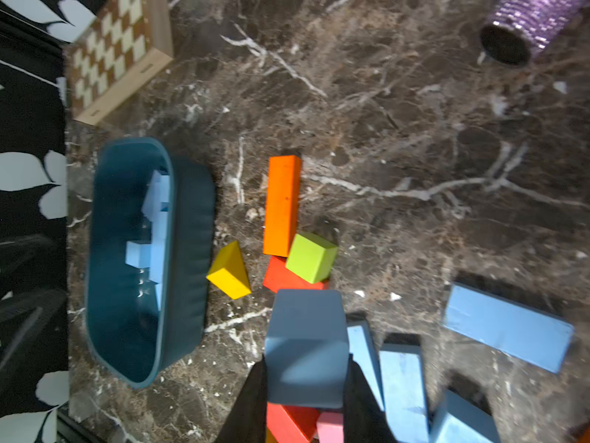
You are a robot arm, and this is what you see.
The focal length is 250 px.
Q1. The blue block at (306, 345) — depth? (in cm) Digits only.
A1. 8.7

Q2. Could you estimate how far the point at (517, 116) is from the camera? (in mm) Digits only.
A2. 160

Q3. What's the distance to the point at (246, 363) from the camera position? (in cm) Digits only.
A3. 27.1

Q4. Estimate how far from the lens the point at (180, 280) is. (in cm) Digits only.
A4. 25.5

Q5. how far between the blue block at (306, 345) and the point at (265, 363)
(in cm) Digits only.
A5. 1.6

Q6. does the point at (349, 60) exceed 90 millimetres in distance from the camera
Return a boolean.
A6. True

